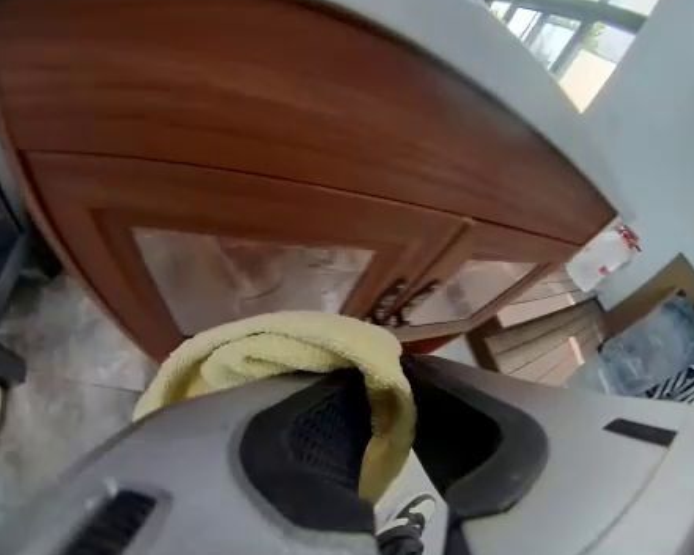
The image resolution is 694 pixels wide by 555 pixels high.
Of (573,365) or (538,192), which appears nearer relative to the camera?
(538,192)

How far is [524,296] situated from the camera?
0.95 m

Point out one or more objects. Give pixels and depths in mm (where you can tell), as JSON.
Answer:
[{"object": "sink cabinet", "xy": [246, 134], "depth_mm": 88}, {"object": "yellow cloth", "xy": [262, 346]}]

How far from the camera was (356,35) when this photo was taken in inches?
2.31

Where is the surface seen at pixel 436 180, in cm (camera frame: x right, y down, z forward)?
(5.2, -5.7, 12.4)

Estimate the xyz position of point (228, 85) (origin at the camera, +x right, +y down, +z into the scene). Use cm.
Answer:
(-4.7, -7.0, 6.9)

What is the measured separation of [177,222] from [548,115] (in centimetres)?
21.4

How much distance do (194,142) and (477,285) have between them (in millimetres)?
323

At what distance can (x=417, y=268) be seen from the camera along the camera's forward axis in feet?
0.67

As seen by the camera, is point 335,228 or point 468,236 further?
point 468,236

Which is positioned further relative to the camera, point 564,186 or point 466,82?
point 564,186

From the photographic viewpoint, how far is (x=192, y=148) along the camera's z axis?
0.291 ft

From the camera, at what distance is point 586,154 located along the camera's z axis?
0.10 meters

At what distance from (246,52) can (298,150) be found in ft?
0.15

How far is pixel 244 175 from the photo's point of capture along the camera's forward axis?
105 mm

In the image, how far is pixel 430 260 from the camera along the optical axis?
19.9 centimetres

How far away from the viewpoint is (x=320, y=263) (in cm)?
17.8

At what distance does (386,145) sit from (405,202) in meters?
0.04
